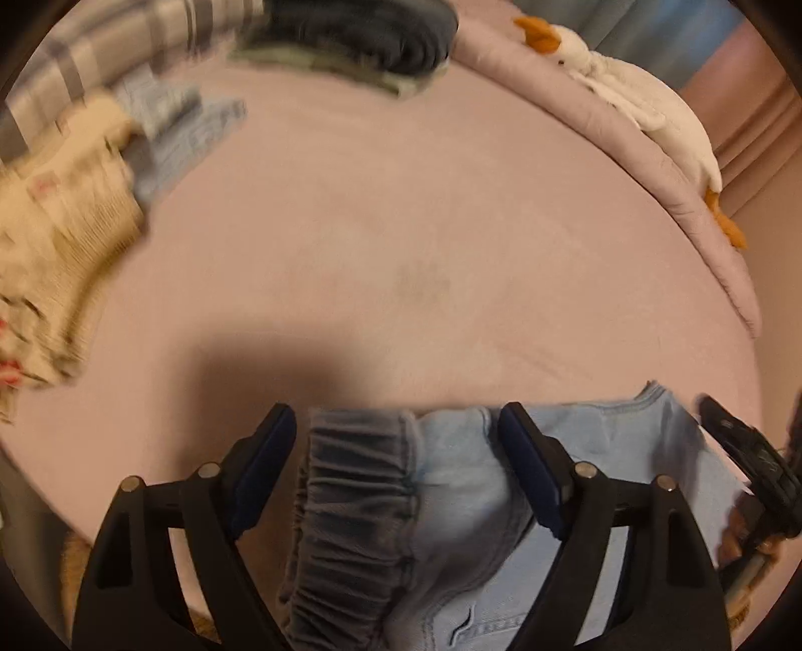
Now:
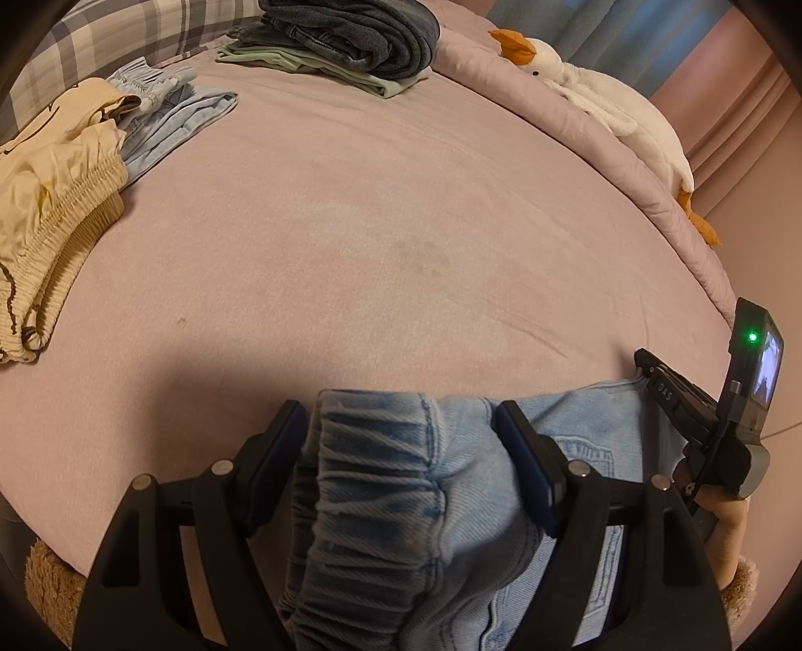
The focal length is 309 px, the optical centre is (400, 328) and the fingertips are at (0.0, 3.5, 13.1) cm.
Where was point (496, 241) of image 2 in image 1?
[502, 258]
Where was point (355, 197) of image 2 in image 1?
[360, 217]
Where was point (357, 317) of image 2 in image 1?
[357, 344]
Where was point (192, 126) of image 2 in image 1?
[201, 143]
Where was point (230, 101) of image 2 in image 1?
[239, 111]
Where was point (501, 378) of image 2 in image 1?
[492, 400]
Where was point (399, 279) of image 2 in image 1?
[399, 305]
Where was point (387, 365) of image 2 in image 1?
[383, 390]
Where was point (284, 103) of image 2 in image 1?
[293, 111]
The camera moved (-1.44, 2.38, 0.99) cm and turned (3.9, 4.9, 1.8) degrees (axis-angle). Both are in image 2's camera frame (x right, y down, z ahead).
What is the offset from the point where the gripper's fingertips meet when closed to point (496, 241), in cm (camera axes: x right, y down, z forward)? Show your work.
Match in image 1: (502, 258)
Lens distortion: small
Without the rotation = (502, 258) rotated by (-3.9, -4.9, -1.8) degrees = (470, 279)
Parallax in y = 279 - 241 = 38 px
Pixels from centre = 279 - 328 = -49 px
Depth = (focal length * move down - pixels from centre * move ahead) / parallax = (309 * 2.38 - (-49) * 0.99) / 38 = (735.42 - (-48.51)) / 38 = 783.93 / 38 = 20.6 cm
Right of the camera ~ 6.8 cm
Down from the camera ~ -6.2 cm
From the fingertips = (right, down, depth) - fingertips = (6.8, -6.2, 20.6) - (0.0, 3.5, 13.1) = (6.8, -9.7, 7.5) cm
Between the fingers? no
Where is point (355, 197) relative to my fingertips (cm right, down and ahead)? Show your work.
Match in image 1: (360, 217)
Lens distortion: too large to triangulate
Depth by eye ~ 17.2 cm
Right of the camera ~ -2.7 cm
Down from the camera ~ -7.9 cm
From the fingertips = (right, down, depth) - fingertips = (-2.7, -7.9, 17.2) - (0.0, 3.5, 13.1) = (-2.7, -11.4, 4.1) cm
Between the fingers? no
